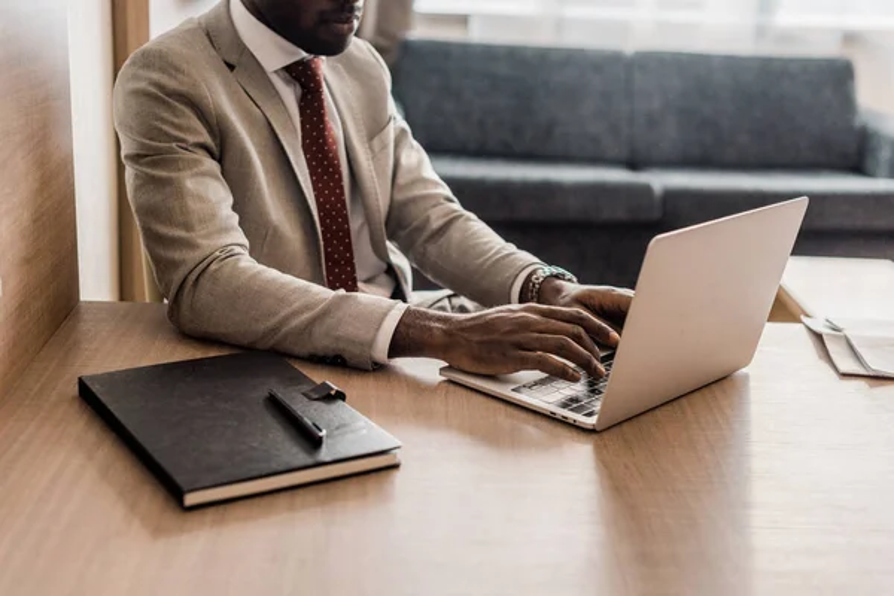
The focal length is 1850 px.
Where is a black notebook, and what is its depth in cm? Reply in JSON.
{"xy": [233, 426], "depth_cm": 194.0}
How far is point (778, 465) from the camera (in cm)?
198.2
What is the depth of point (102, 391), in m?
2.039
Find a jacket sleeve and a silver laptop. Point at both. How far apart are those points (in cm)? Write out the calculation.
Jacket sleeve: at (216, 234), depth ≈ 233.6 cm
Silver laptop: at (674, 322), depth ≈ 203.8 cm
Offset across the image ≈ 55.1 cm
Depth offset = 233.6 - 203.8 = 29.8 cm
Total distance = √(offset across the image² + depth offset²) = √(55.1² + 29.8²) = 62.6 cm
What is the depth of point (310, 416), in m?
1.977
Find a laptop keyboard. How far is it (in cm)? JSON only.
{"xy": [569, 391], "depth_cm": 213.9}
